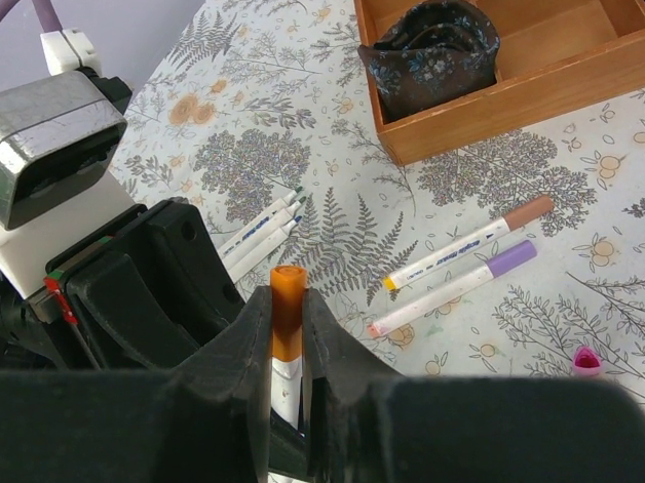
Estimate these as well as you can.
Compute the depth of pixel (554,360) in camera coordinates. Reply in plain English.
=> From the look of it, pixel (554,360) is 10.7 inches from the camera.
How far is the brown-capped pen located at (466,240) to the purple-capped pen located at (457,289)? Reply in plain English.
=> The segment joining the brown-capped pen located at (466,240) and the purple-capped pen located at (457,289) has a length of 1.4 inches.
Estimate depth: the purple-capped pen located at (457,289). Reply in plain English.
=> Seen from the camera, the purple-capped pen located at (457,289) lies at a depth of 12.0 inches.
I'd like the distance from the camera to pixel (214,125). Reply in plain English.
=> The range from the camera to pixel (214,125) is 19.7 inches.
